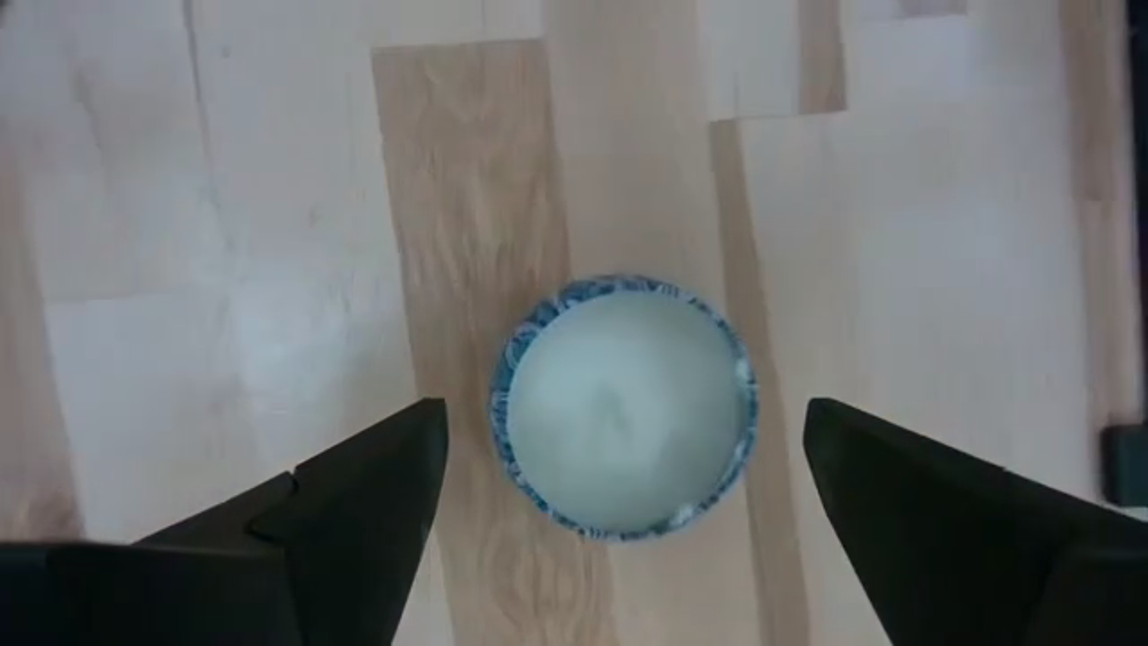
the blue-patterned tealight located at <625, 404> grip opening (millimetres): 59
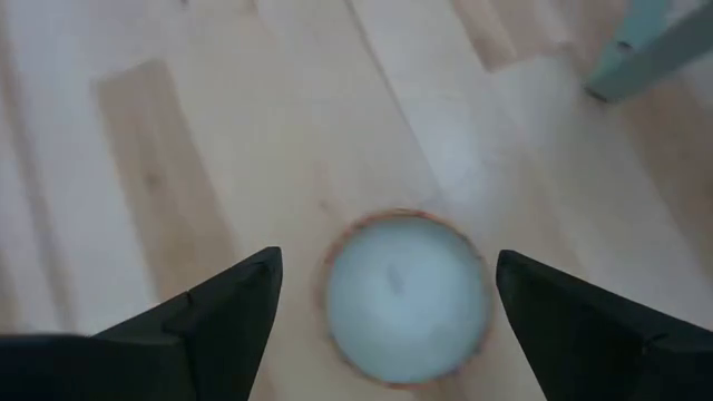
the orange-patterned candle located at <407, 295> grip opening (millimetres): 58
